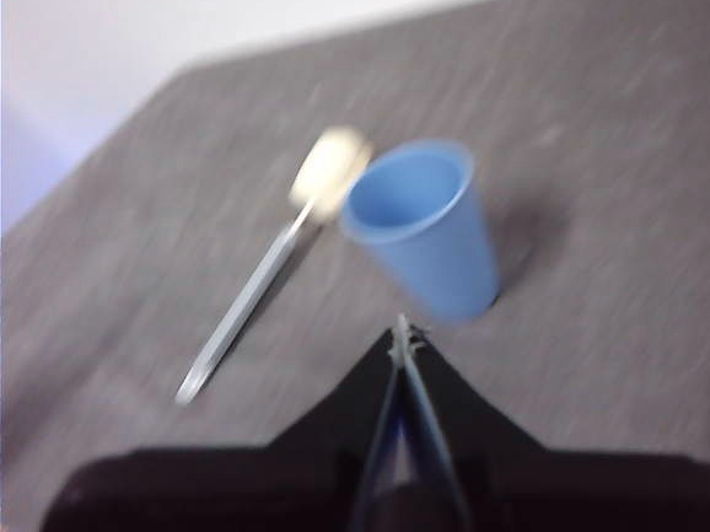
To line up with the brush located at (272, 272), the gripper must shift left.
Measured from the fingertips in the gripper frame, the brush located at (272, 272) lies 0.115 meters to the left, 0.135 meters down and 0.329 meters forward.
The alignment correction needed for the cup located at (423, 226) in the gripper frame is 0.011 meters to the right and 0.031 meters down.
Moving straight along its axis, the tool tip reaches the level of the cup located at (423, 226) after 0.165 meters.
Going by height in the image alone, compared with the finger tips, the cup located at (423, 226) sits higher.
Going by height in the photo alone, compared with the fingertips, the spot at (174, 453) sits lower.
